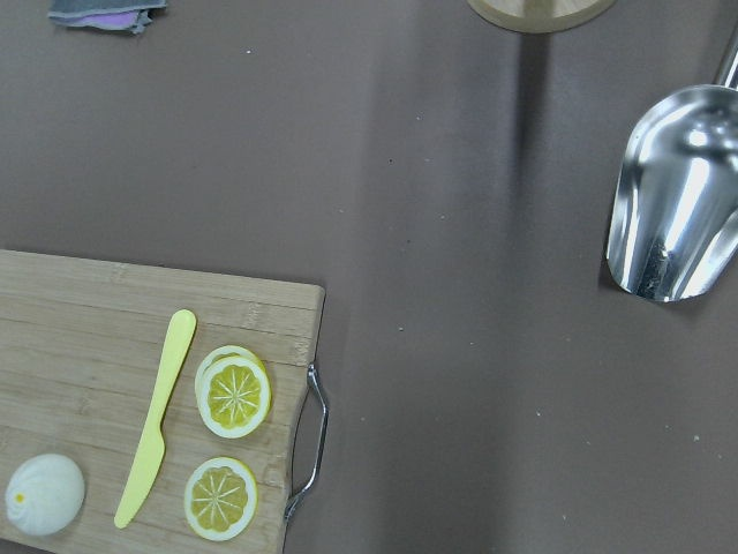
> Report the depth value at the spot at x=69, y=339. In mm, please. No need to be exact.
466 mm
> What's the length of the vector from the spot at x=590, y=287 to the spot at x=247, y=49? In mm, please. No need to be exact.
376 mm
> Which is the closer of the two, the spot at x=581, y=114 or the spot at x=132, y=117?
the spot at x=581, y=114
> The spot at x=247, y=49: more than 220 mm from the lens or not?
yep
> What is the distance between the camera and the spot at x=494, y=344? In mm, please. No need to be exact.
395 mm
